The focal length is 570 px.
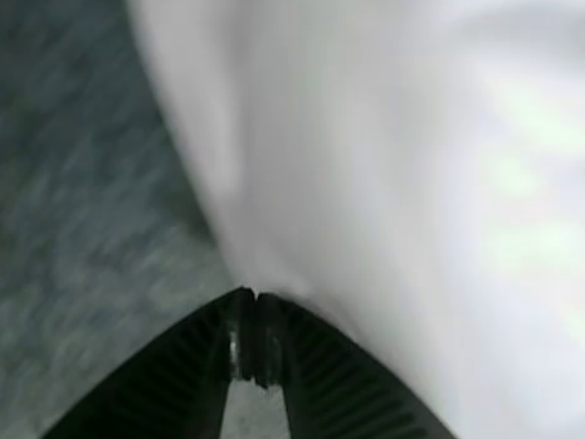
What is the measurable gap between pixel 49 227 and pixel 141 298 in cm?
2.8

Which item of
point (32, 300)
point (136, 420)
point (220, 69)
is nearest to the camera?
point (136, 420)

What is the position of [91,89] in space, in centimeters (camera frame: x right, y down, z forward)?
(-4.5, -2.9, 12.8)

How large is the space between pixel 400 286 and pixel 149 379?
61 mm

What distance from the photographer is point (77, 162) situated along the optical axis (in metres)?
0.133

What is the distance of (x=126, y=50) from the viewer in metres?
0.125

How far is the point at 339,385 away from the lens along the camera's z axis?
0.100 meters

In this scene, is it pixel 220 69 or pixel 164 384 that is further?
pixel 220 69

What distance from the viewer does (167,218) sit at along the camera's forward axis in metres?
0.138

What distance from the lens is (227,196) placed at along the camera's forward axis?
131mm

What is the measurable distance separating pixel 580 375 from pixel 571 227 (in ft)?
0.124

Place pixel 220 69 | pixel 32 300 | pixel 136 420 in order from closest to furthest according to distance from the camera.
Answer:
1. pixel 136 420
2. pixel 220 69
3. pixel 32 300

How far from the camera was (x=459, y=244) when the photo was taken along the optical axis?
0.129 meters

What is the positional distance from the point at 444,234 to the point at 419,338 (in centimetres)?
2.6

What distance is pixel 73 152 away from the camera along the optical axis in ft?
0.434

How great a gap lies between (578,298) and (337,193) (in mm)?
62

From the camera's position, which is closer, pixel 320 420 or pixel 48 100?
pixel 320 420

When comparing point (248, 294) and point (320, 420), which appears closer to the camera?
point (320, 420)

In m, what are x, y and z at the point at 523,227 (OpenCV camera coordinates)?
(0.053, 0.002, 0.129)

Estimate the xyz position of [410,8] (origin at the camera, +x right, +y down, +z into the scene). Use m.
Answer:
(0.024, -0.043, 0.115)

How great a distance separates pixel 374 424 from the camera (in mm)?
91

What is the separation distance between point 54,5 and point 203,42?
0.106ft

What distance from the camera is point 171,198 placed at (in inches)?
5.35
